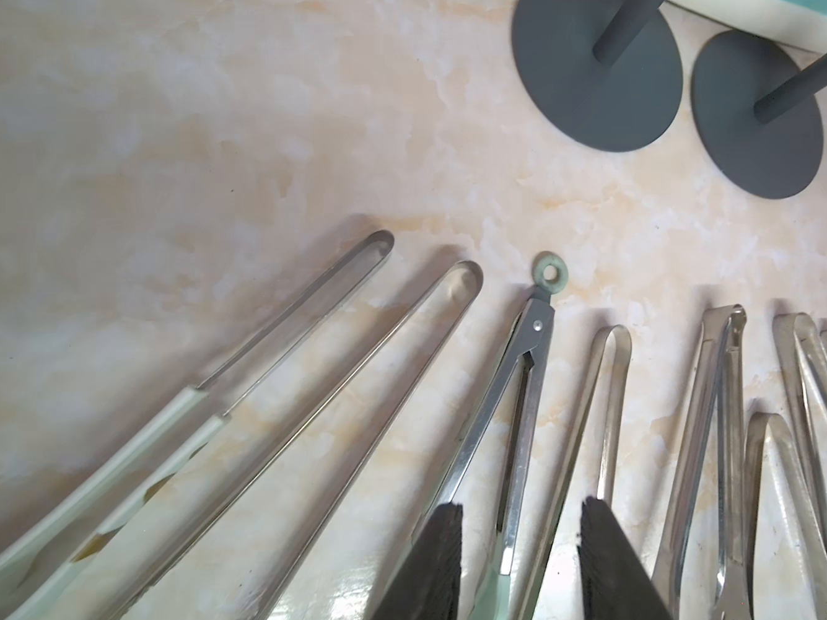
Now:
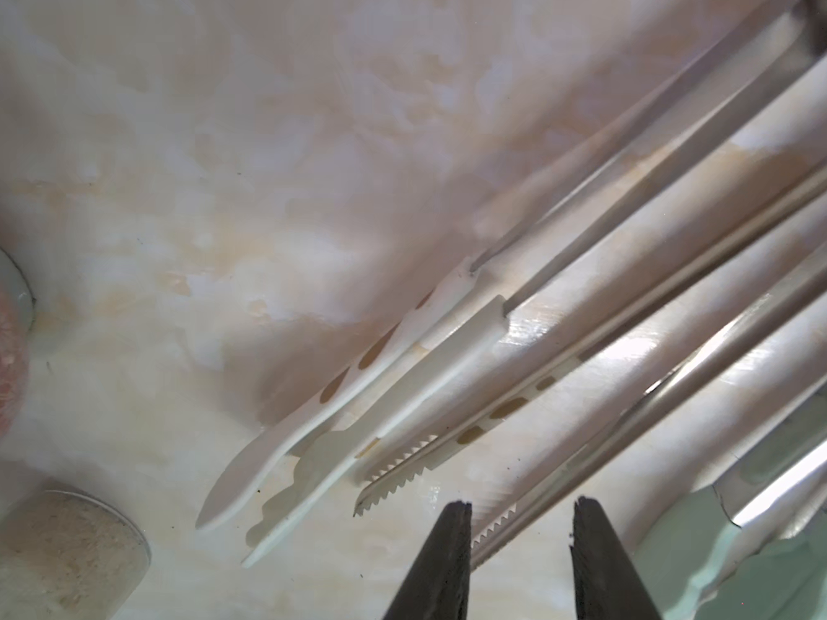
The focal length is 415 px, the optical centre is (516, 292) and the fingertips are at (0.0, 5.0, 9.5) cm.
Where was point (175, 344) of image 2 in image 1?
out of view
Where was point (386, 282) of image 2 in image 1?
[128, 420]
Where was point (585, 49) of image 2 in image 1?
[279, 267]
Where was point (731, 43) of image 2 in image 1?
[346, 258]
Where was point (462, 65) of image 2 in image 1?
[203, 278]
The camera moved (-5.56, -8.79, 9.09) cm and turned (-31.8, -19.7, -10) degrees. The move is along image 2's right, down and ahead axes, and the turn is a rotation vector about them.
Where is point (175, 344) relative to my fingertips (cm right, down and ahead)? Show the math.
In image 1: out of view, so can't triangulate
Estimated depth ≈ 15.7 cm
Right of the camera = (x − centre x) × depth / focal length = (175 − 516) × 15.7 / 415 = -12.9 cm
Down from the camera = (y − centre y) × depth / focal length = (344 − 292) × 15.7 / 415 = 2.0 cm
Offset = (right, down, depth) − fingertips = (-12.9, 2.0, 15.7) − (0.0, 5.0, 9.5) = (-12.9, -3.0, 6.2) cm
Between the fingers? no
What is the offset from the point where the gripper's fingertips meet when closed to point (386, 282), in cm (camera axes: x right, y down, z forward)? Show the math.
In image 1: (128, 420)
Lens distortion: small
With the camera's turn undone = (128, 420) rotated by (31.8, 19.7, 10) degrees = (337, 134)
Disparity in y = 134 − 282 = -148 px
Pixels from centre = 134 − 292 = -158 px
Depth = (focal length × move down − pixels from centre × move ahead) / disparity = (415 × (-8.79) − (-158) × 9.09) / (-148) = (-3647.85 − (-1436.22)) / (-148) = -2211.63 / (-148) = 14.9 cm
Right of the camera = (x − centre x) × depth / focal length = (386 − 516) × 14.9 / 415 = -4.7 cm
Down from the camera = (y − centre y) × depth / focal length = (282 − 292) × 14.9 / 415 = -0.4 cm
Offset = (right, down, depth) − fingertips = (-4.7, -0.4, 14.9) − (0.0, 5.0, 9.5) = (-4.7, -5.4, 5.4) cm
Between the fingers? no
